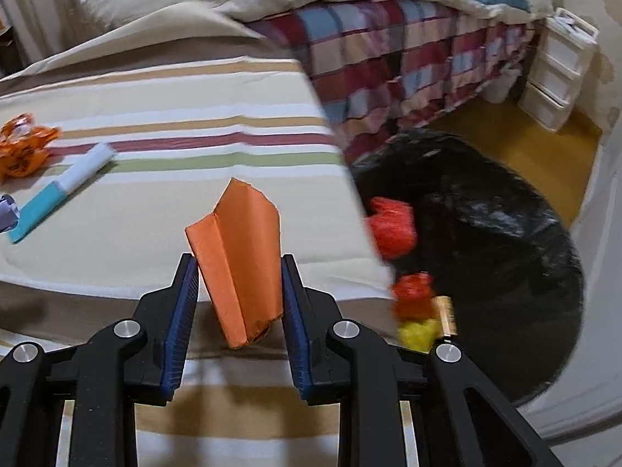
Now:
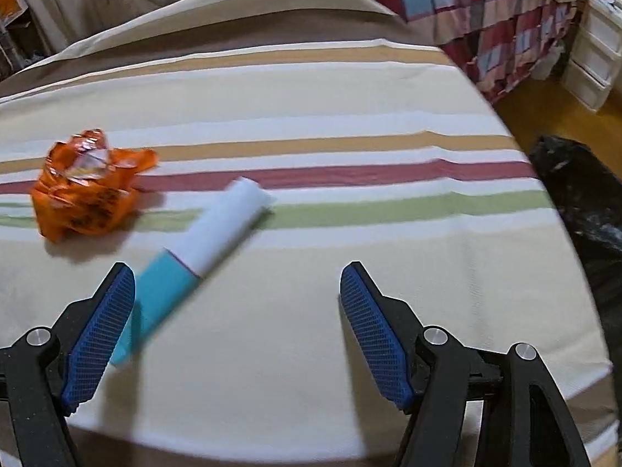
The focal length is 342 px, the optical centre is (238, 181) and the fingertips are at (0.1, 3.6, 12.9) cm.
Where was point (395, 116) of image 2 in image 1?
[224, 107]
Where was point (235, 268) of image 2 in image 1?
[86, 193]
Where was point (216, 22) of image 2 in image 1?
[130, 49]
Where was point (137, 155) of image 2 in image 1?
[48, 129]
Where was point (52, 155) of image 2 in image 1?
[2, 130]
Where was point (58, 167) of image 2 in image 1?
[4, 135]
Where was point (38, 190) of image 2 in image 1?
out of view
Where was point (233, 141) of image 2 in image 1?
[115, 125]
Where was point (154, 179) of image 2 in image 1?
[63, 149]
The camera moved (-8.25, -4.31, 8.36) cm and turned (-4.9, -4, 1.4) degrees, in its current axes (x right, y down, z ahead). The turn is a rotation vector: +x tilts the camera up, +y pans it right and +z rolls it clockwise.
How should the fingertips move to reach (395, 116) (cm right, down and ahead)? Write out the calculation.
Same point in image 1: (224, 107)
Lens distortion: too large to triangulate
Depth ~ 17.2 cm
Right of the camera ~ 8.6 cm
Down from the camera ~ -3.6 cm
From the fingertips = (right, down, depth) - fingertips = (8.6, -3.6, 17.2) - (0.1, 3.6, 12.9) = (8.5, -7.2, 4.3) cm
Between the fingers? no
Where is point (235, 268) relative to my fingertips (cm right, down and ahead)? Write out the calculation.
Same point in image 1: (86, 193)
Lens distortion: too large to triangulate
Depth ~ 13.2 cm
Right of the camera = (x - centre x) * depth / focal length = (235 - 238) * 13.2 / 342 = -0.1 cm
Down from the camera = (y - centre y) * depth / focal length = (268 - 181) * 13.2 / 342 = 3.4 cm
From the fingertips = (right, down, depth) - fingertips = (-0.1, 3.4, 13.2) - (0.1, 3.6, 12.9) = (-0.2, -0.2, 0.3) cm
Between the fingers? yes
